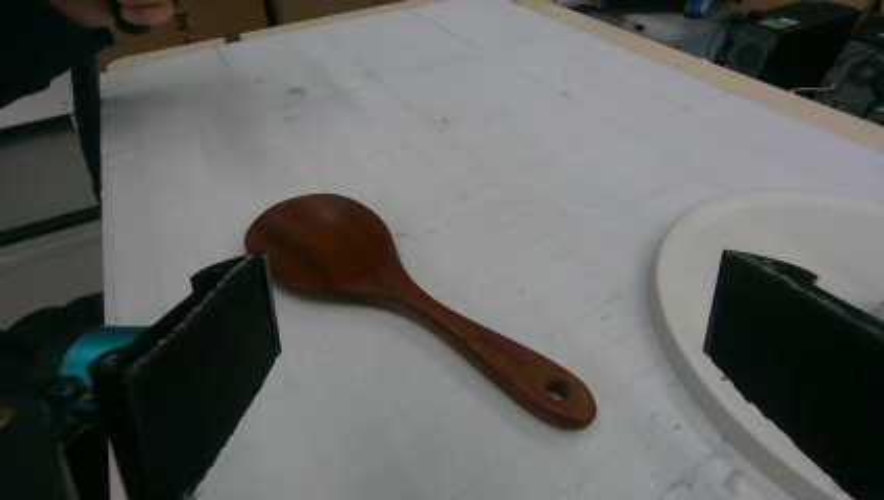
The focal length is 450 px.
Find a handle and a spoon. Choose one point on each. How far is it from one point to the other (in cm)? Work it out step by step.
Handle: pixel (541, 386), depth ≈ 18.8 cm
Spoon: pixel (324, 238), depth ≈ 25.9 cm
Difference in the image plane ≈ 12.5 cm
Depth difference = 25.9 − 18.8 = 7.1 cm
Total distance = √(difference in the image plane² + depth difference²) = √(12.5² + 7.1²) = 14.4 cm
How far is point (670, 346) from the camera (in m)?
0.207
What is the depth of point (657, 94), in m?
0.405
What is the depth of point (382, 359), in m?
0.215
